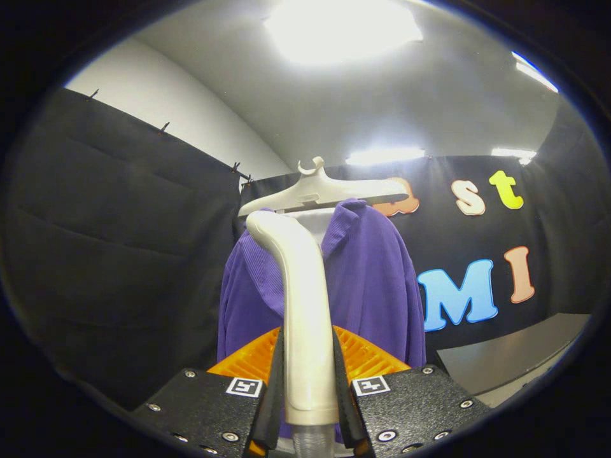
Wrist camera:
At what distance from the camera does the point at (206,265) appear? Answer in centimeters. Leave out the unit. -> 87.9
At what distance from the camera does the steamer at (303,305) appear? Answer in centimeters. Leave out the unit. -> 11.8
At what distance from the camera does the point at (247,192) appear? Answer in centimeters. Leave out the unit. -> 125.6
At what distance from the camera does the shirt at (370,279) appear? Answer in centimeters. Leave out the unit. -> 29.5
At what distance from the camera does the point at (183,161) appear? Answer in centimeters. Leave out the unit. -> 90.8
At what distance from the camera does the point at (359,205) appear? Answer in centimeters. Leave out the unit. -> 35.4
